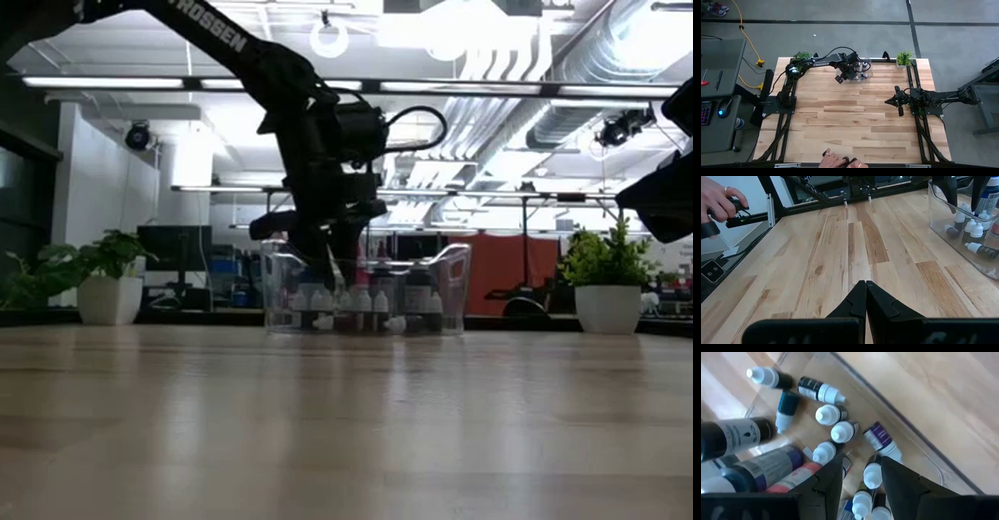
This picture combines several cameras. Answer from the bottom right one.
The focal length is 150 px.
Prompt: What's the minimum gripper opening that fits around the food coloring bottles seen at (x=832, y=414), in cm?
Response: 1.7cm

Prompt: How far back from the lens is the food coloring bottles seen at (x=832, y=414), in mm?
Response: 127mm

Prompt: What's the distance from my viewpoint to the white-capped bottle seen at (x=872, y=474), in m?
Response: 0.125m

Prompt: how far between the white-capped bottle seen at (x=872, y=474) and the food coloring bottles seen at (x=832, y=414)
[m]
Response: 0.060m

